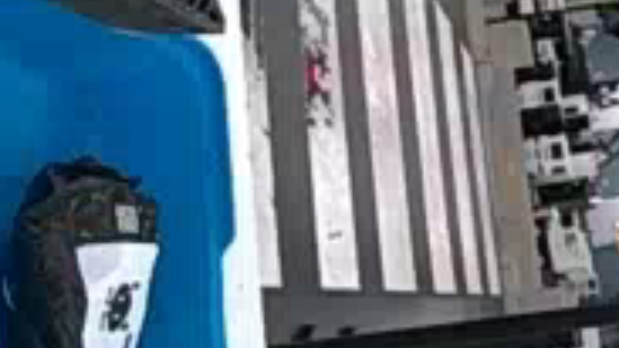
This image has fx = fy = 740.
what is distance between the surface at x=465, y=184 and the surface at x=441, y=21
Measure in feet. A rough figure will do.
around 4 ft
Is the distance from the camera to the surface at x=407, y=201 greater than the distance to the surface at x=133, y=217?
yep
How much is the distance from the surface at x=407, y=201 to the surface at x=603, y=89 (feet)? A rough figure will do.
around 14 ft
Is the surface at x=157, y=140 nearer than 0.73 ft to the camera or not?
nope
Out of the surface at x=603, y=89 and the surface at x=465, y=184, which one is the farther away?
the surface at x=603, y=89
